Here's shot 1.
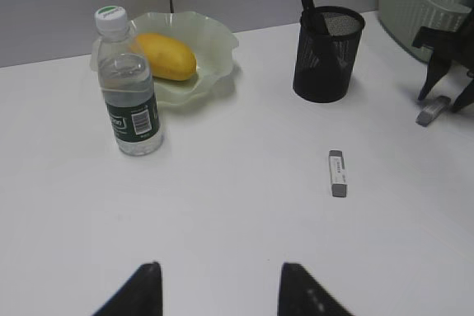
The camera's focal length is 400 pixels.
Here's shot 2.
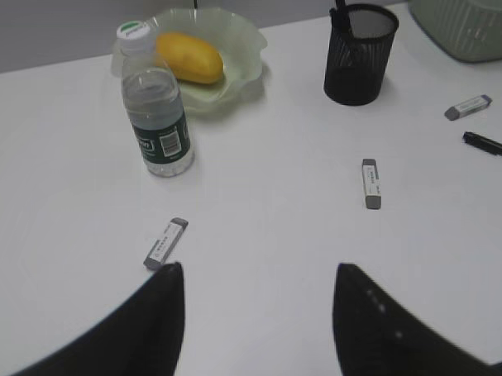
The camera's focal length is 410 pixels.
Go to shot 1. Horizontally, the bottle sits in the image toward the left.
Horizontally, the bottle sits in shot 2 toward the left.
